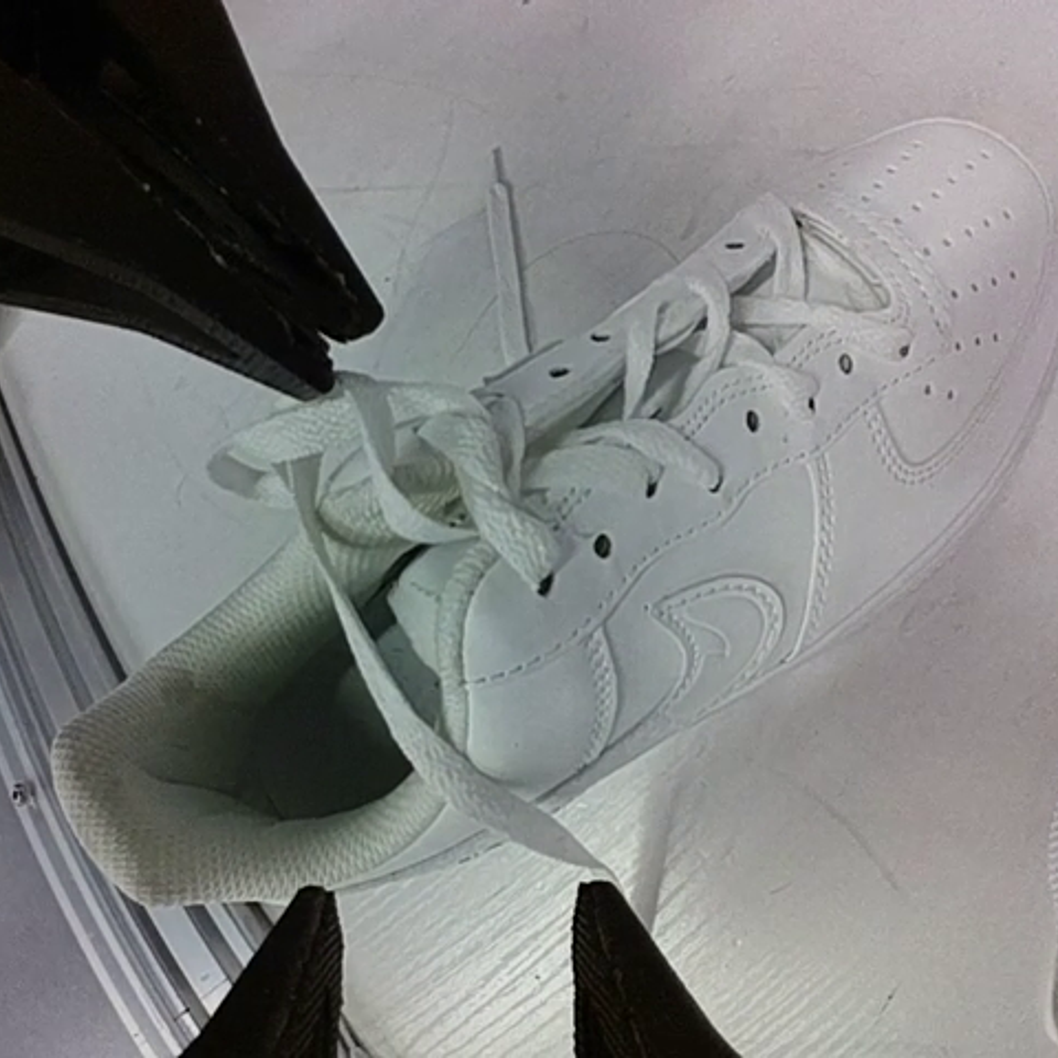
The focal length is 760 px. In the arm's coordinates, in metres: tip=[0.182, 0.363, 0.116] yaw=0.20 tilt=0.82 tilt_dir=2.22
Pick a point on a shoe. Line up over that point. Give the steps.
Shoe: pixel (545, 567)
Going straight down, the gripper lands at: (645, 811)
Gap right in the image ~ 0.006 m (measured in the arm's xy plane; from this camera angle, the point appears left of the landing spot)
Gap up in the image ~ 0.049 m
Image right, in the arm's axes = (cos(yaw), sin(yaw)) = (cos(0.20), sin(0.20)) = (0.980, 0.199)
Image up, in the arm's axes = (-sin(yaw), cos(yaw)) = (-0.199, 0.980)
Move = gap right * image right + gap up * image up = 0.006 * (0.980, 0.199) + 0.049 * (-0.199, 0.980) = (-0.004, 0.049) m
Goal = tip + move = (0.182, 0.363) + (-0.004, 0.049) = (0.178, 0.412) m
Distance to move = sqrt((-0.004)**2 + 0.049**2) = 0.049 m
Already lined up (within 0.02 m)? 0.049 >= 0.02, so no
